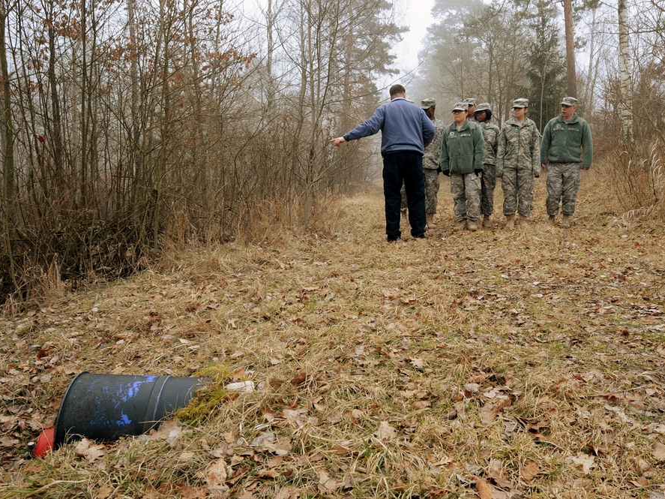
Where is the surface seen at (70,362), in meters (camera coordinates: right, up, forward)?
(-2.27, -0.98, 4.57)

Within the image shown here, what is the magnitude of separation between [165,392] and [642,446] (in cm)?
273

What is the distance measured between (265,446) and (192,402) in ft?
2.23

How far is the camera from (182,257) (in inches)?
294

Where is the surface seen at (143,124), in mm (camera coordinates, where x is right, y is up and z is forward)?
(-2527, 1676, 7030)

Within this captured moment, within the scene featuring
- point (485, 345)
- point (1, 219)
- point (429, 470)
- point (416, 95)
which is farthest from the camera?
point (416, 95)

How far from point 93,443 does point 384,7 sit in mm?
24371

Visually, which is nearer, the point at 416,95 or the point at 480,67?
the point at 480,67

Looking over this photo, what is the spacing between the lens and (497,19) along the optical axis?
61.9 ft

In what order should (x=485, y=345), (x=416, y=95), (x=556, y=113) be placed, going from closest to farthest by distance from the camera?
(x=485, y=345) < (x=556, y=113) < (x=416, y=95)

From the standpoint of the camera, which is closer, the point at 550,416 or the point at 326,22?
the point at 550,416

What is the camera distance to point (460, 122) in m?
8.47

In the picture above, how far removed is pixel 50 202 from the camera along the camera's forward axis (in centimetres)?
657

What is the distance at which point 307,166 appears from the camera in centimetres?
964

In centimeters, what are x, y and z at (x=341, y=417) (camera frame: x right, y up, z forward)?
(5, -98, 304)

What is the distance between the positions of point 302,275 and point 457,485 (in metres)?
4.03

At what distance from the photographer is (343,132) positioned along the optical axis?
673 inches

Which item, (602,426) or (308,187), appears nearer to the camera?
(602,426)

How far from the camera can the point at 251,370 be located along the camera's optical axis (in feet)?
12.3

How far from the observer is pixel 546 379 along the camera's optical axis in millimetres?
3297

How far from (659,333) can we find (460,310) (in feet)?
5.13

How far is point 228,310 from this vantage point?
5.19 metres

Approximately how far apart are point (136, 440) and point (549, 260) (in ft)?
16.5
